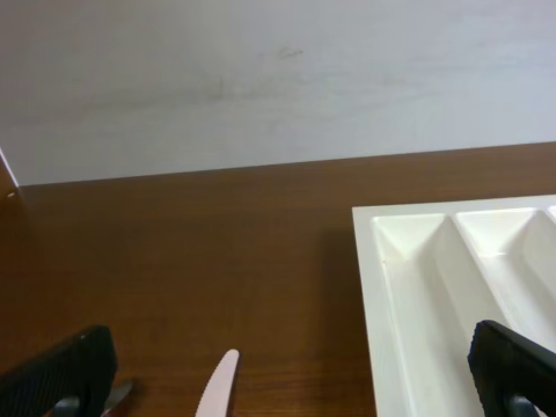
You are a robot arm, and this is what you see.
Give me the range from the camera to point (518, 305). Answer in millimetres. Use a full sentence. From the lens, point (518, 305) is about 302 millimetres away.
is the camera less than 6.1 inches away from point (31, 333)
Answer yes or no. no
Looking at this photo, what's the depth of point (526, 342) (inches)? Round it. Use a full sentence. Looking through the camera, point (526, 342) is about 3 inches away.
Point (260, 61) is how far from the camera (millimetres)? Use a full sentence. The camera is separated from point (260, 61) by 553 millimetres.
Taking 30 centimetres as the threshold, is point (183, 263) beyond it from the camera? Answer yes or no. yes
